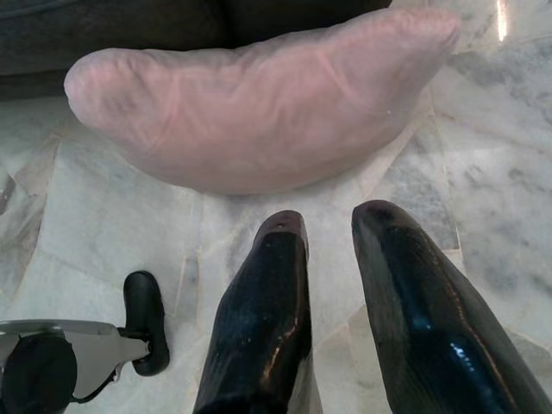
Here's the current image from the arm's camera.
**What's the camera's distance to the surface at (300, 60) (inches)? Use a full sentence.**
In camera coordinates, the surface at (300, 60) has a depth of 14.3 inches.

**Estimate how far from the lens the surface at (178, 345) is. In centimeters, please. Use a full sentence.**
Relative to the camera, the surface at (178, 345) sits at a depth of 66.2 centimeters.

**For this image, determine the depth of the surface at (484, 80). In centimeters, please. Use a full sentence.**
The surface at (484, 80) sits 64.8 centimeters from the camera.

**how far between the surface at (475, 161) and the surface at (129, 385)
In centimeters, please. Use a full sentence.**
From the surface at (475, 161) to the surface at (129, 385) it is 78.5 centimeters.

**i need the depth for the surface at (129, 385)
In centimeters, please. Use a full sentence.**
Seen from the camera, the surface at (129, 385) lies at a depth of 66.6 centimeters.

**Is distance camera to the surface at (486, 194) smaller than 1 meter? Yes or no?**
Yes

